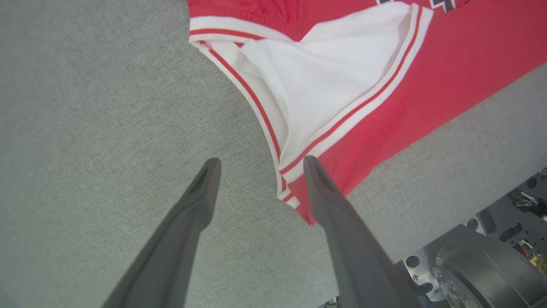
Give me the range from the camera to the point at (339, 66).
16.5 centimeters.
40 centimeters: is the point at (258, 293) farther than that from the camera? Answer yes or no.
No.
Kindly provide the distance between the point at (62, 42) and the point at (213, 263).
24.5 centimeters.
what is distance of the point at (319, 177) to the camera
9.1 centimeters.
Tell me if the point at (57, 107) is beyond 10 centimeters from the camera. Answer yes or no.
Yes.
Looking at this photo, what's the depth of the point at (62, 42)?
17.7 centimeters.
